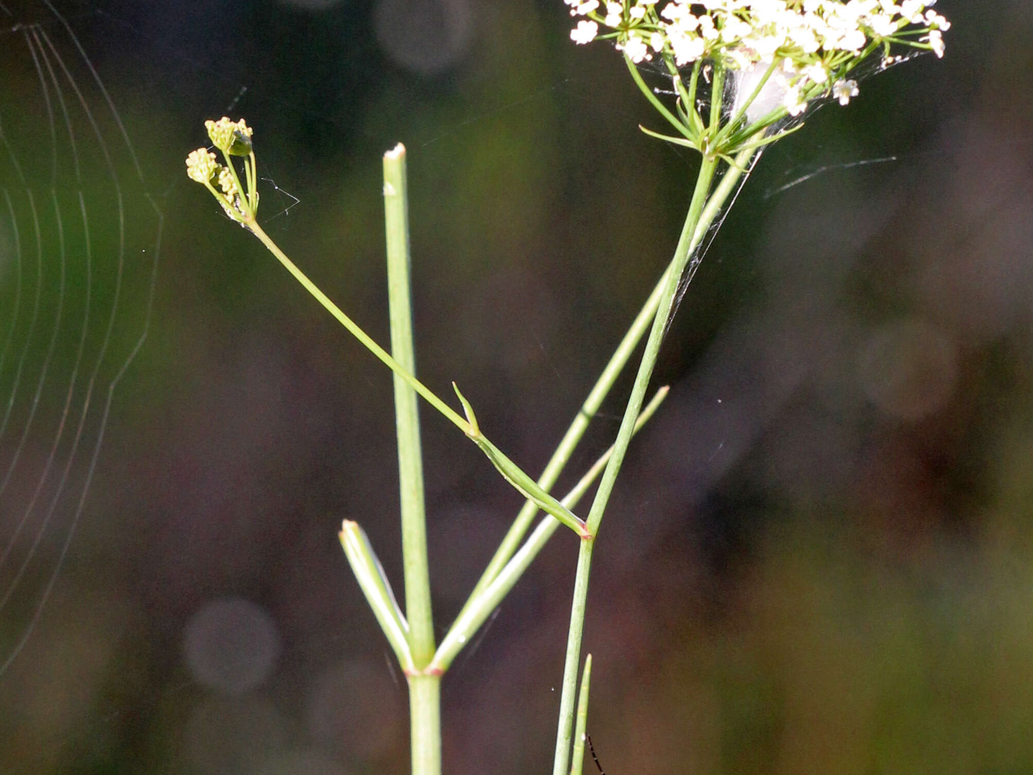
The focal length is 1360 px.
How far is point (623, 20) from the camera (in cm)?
21.4
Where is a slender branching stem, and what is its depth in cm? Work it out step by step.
Pixel: (426, 392)
Edges: (245, 221), (584, 537)
Size in pixels = sqrt((584 - 245)^2 + (537 - 221)^2) = 463 px
Actual size: about 6.7 cm
Depth = focal length * actual size / size in pixels = 1360 * 6.7 / 463 = 19.7 cm
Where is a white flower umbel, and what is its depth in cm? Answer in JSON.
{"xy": [737, 19], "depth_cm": 20.7}
